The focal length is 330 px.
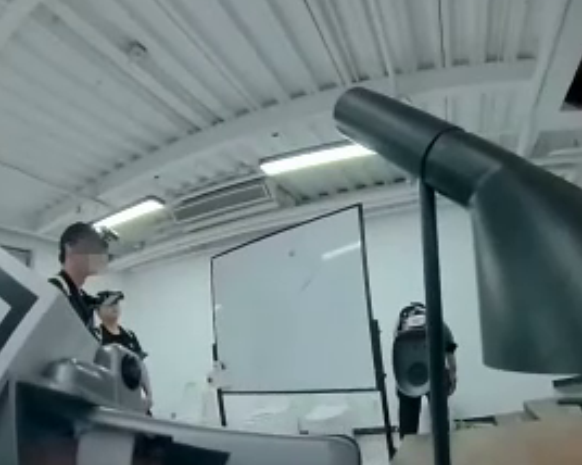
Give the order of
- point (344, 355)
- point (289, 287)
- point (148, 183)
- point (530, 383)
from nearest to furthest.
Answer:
point (344, 355) → point (289, 287) → point (530, 383) → point (148, 183)

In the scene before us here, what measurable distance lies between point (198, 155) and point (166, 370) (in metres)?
3.000

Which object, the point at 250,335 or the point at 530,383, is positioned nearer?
the point at 250,335

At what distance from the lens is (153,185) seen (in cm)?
406.7

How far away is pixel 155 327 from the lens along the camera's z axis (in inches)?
189.55

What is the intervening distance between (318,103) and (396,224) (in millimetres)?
1748

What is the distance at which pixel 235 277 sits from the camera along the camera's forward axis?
224.3 centimetres

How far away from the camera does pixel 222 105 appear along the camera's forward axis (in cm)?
286.9

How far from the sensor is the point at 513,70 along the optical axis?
78.52 inches

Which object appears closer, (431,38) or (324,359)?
(324,359)

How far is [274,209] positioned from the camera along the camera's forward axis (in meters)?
4.144

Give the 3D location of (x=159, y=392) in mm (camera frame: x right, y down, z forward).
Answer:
(-1955, 2071, 4467)

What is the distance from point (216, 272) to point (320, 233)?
3.028 ft

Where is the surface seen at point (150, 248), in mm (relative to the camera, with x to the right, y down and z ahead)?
(-1972, 177, 4916)

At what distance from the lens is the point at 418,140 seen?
0.210 meters

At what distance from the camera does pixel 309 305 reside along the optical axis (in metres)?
1.765

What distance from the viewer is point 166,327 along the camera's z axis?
4.718 metres

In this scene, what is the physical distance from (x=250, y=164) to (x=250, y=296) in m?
1.984

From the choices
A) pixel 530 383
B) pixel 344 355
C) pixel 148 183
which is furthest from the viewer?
pixel 148 183

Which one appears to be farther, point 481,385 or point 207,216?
point 207,216

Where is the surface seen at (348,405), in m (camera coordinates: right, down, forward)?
(0.547, 1.946, 3.410)

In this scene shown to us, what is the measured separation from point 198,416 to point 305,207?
9.305 feet

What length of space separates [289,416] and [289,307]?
218.3 cm
